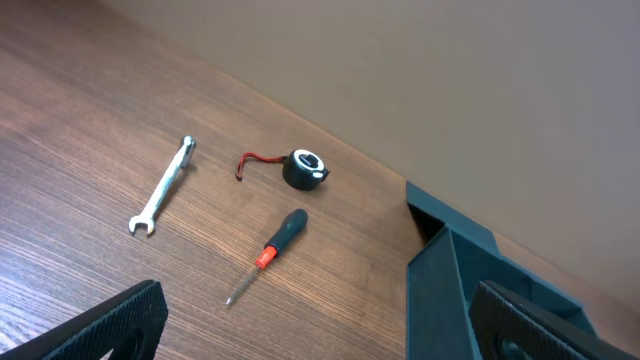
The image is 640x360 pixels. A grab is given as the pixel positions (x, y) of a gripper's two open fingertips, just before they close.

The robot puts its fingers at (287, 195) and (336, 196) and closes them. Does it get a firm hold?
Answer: No

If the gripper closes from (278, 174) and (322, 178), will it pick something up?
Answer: Yes

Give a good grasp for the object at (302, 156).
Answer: [[276, 162], [324, 189]]

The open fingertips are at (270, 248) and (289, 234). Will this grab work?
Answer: No

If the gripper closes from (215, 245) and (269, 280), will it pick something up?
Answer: No

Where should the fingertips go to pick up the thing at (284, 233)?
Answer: [[265, 230], [298, 251]]

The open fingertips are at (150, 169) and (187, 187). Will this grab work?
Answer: Yes

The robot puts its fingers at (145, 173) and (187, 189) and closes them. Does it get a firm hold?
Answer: Yes

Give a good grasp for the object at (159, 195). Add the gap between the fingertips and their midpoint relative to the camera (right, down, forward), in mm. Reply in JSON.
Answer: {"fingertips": [[146, 183], [179, 194]], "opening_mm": 32, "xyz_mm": [-156, 8, 321]}

